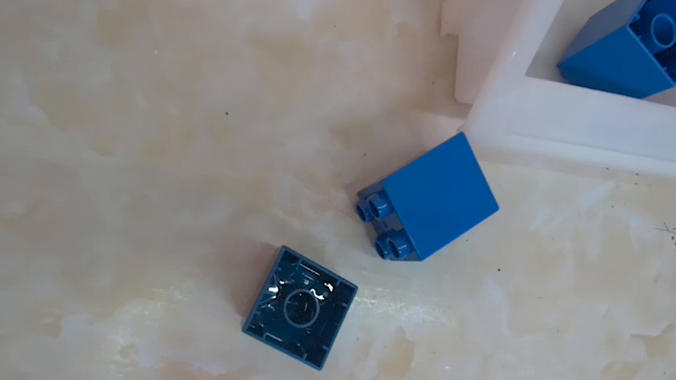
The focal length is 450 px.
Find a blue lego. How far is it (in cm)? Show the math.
Location: (305, 297)
Edge pixels: (262, 288), (340, 326)
Size in pixels = sqrt((340 - 262)**2 + (326 - 288)**2) = 87 px
Physical size ~ 3.2 cm
Distance = focal length * physical size / size in pixels = 450 * 3.2 / 87 = 16.6 cm
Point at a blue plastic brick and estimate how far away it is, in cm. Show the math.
Location: (434, 200)
Edge pixels: (405, 166), (449, 243)
Size in pixels = sqrt((449 - 405)**2 + (243 - 166)**2) = 89 px
Physical size ~ 3.1 cm
Distance = focal length * physical size / size in pixels = 450 * 3.1 / 89 = 15.7 cm
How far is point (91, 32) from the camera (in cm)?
16.8
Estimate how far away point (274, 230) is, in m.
0.183
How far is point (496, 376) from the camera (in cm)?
20.6
